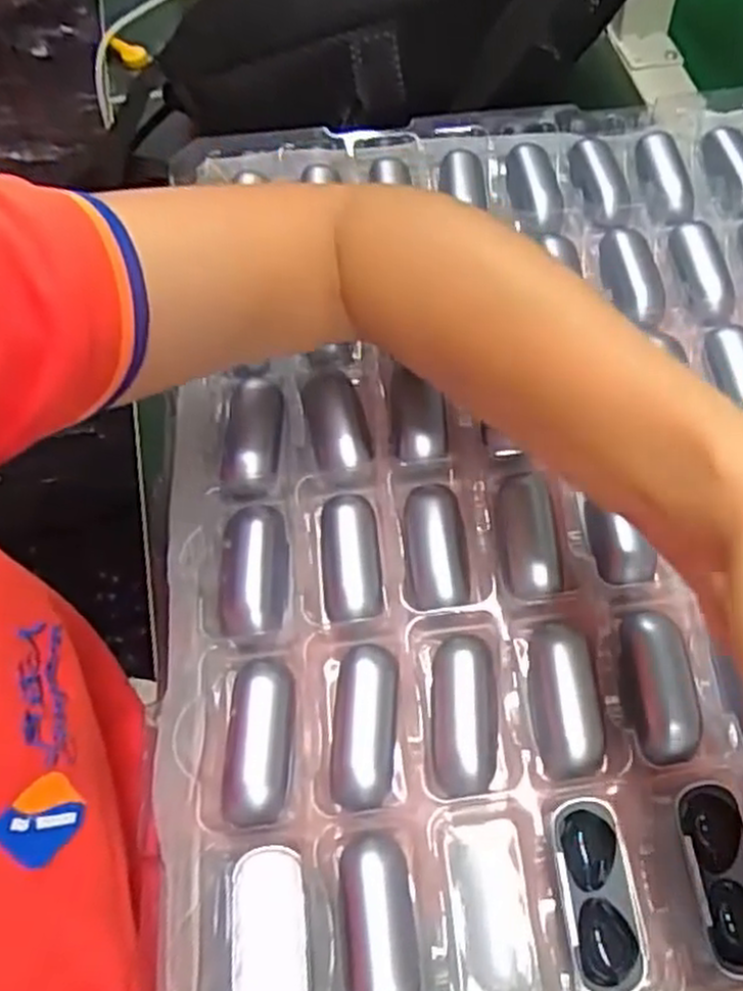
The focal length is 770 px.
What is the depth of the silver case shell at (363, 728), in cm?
28.5
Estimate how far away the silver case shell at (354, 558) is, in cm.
31.4
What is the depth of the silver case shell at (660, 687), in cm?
29.4
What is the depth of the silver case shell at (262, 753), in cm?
28.2
